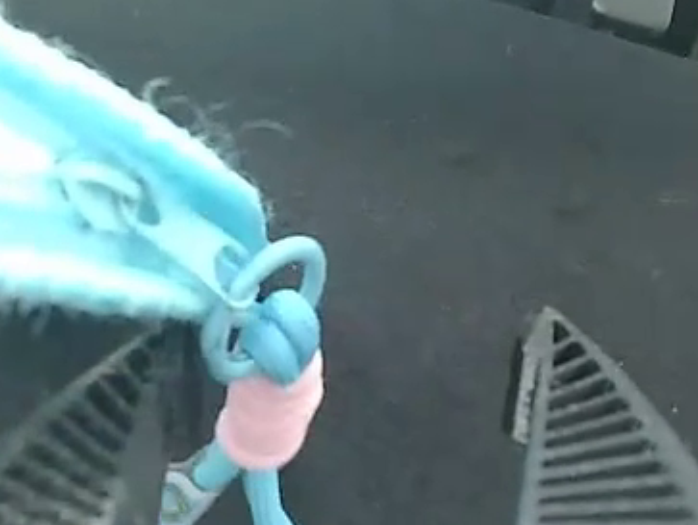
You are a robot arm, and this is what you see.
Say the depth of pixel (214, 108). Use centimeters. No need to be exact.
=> 35 cm
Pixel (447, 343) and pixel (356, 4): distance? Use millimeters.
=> 197 mm
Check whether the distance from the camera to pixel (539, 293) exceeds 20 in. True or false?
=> false
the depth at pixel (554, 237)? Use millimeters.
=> 320 mm
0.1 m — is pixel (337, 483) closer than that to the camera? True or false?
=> false
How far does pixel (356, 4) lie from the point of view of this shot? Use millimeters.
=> 410 mm
